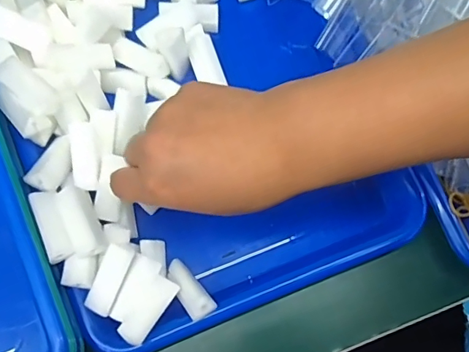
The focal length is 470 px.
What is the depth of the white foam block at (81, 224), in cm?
30.2
